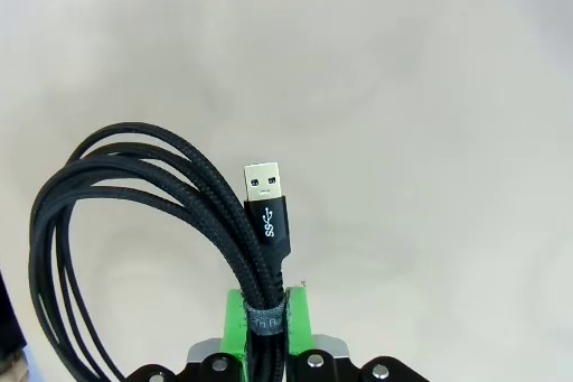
object width the USB plug: 1.2 centimetres
the USB plug length: 3.6 centimetres
